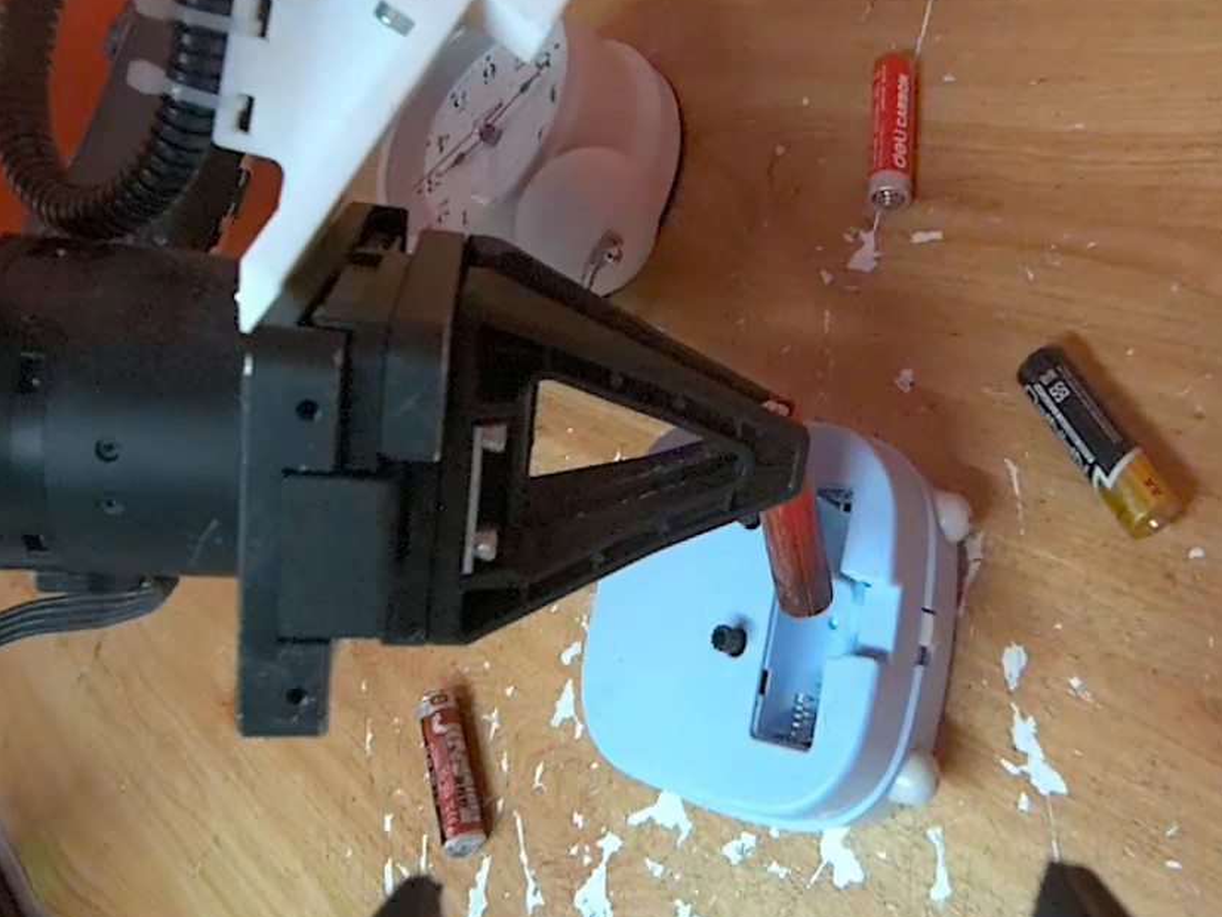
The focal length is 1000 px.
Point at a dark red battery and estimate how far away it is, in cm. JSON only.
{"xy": [456, 771], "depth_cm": 31.6}
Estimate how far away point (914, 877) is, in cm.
23.7
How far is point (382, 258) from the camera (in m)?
0.17
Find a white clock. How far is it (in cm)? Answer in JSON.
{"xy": [493, 122], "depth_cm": 37.4}
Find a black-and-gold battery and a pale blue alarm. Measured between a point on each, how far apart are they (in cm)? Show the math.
Black-and-gold battery: pixel (1105, 439), depth ≈ 23.5 cm
Pale blue alarm: pixel (679, 707), depth ≈ 24.1 cm
Gap across the image ≈ 11.8 cm
Depth gap = 24.1 - 23.5 = 0.6 cm
Total distance = √(gap across the image² + depth gap²) = √(11.8² + 0.6²) = 11.8 cm
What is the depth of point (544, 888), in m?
0.29
